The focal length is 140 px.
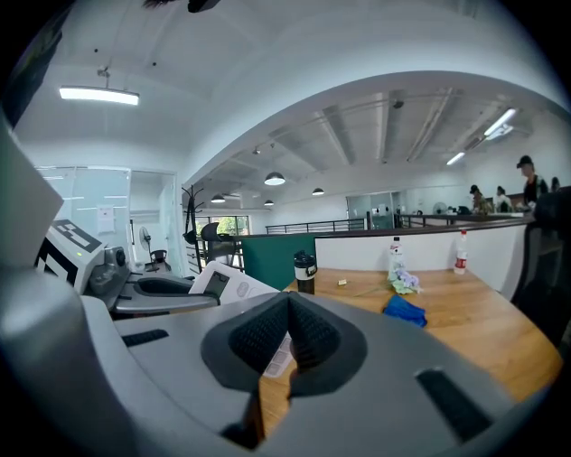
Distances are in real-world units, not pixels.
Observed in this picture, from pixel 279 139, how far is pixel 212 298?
417.1cm

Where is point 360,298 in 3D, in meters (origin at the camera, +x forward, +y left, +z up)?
(0.478, -0.302, -0.286)

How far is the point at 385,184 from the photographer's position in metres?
4.404

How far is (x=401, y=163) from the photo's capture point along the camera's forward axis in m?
3.931

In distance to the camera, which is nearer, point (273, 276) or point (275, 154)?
point (273, 276)

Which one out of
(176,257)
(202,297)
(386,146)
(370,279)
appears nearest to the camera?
(202,297)

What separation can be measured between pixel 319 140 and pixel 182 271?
489.2cm

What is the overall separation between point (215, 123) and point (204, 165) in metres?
0.697

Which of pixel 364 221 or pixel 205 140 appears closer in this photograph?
pixel 205 140

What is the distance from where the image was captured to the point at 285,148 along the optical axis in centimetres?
381.4

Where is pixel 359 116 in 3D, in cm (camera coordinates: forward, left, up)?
(252.5, -178.6, 273.5)

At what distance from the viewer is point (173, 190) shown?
2348 mm

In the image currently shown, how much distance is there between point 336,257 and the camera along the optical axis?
2.717 feet

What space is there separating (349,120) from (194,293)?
4167 millimetres

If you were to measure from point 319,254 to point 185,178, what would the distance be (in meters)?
2.913

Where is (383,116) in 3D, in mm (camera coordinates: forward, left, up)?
(2189, -2250, 2586)

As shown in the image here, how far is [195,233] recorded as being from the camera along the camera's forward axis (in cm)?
162.6

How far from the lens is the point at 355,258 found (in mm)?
764

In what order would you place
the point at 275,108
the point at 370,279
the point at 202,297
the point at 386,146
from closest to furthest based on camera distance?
the point at 202,297 → the point at 370,279 → the point at 275,108 → the point at 386,146

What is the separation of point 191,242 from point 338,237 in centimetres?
179.8

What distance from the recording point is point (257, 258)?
1143 millimetres

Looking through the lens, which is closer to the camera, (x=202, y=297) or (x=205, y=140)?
(x=202, y=297)

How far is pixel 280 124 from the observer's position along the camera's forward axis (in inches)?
47.02
